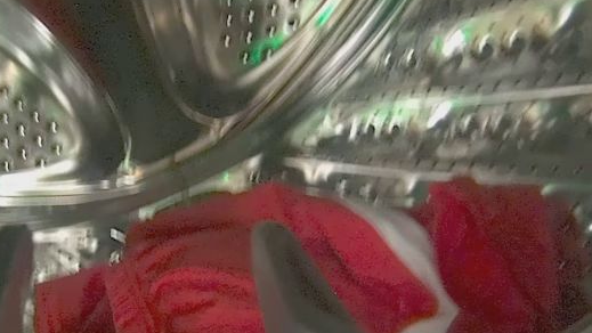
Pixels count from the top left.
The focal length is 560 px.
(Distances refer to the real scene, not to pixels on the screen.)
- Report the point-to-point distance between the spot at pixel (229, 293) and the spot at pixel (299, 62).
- 21.9 cm
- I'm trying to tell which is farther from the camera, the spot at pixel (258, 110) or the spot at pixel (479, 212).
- the spot at pixel (258, 110)
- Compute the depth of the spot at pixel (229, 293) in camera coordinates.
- 23.8 cm
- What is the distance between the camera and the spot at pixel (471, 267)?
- 27.6 cm
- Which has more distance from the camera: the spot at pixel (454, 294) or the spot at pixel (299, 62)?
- the spot at pixel (299, 62)
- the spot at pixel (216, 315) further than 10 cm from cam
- yes
